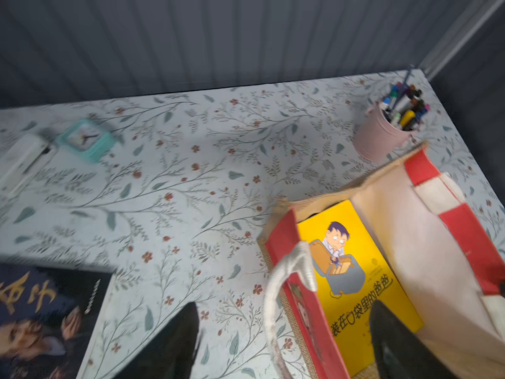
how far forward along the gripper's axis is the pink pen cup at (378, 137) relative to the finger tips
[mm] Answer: approx. 393 mm
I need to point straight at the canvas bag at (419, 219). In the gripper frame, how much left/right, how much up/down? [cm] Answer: right 18 cm, down 7 cm
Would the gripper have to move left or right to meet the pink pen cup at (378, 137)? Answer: right
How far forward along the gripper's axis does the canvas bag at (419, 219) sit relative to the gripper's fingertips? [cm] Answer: approx. 17 cm
